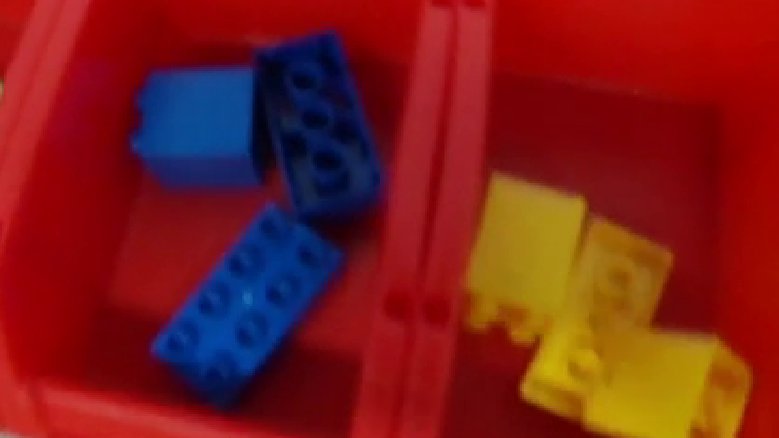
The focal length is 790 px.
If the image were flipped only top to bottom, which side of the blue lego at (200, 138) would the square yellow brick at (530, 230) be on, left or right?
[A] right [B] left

A

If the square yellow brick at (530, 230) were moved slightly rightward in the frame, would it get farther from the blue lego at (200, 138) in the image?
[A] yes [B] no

A

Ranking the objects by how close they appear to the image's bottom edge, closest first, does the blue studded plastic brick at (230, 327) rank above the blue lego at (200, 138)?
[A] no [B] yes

B

